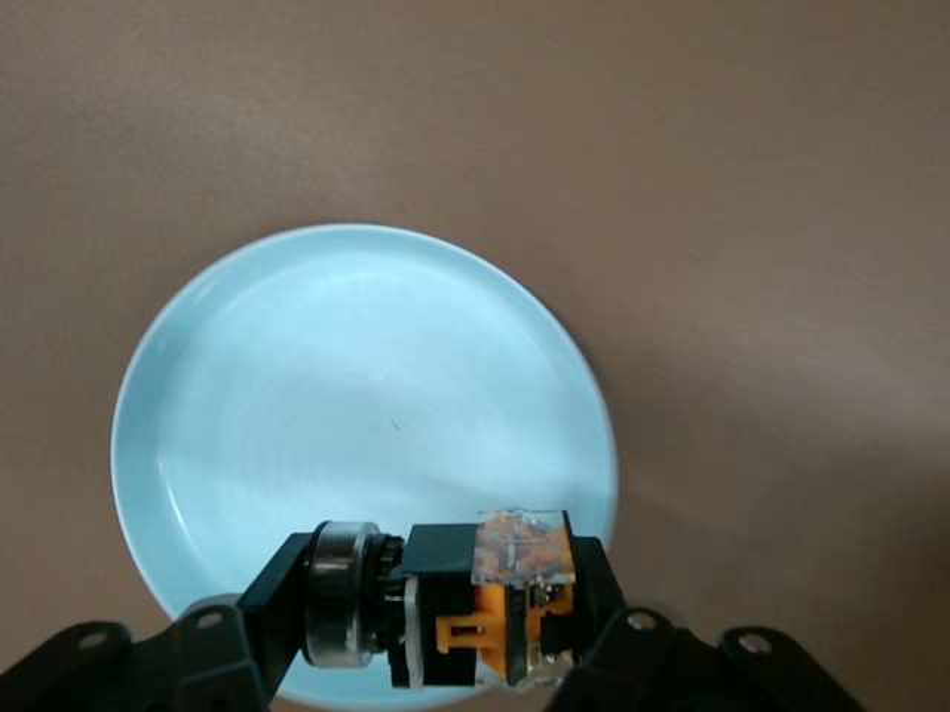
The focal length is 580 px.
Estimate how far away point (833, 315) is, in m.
0.22
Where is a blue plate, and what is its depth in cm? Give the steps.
Location: (345, 371)
Edges: (111, 445), (583, 360)
Span in pixels = √((583 - 111)² + (445 - 360)²) = 480 px
Actual span ≈ 17.6 cm
Distance = focal length · actual span / span in pixels = 580 · 17.6 / 480 = 21.3 cm
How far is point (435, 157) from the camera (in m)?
0.21
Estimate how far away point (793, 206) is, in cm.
21.1
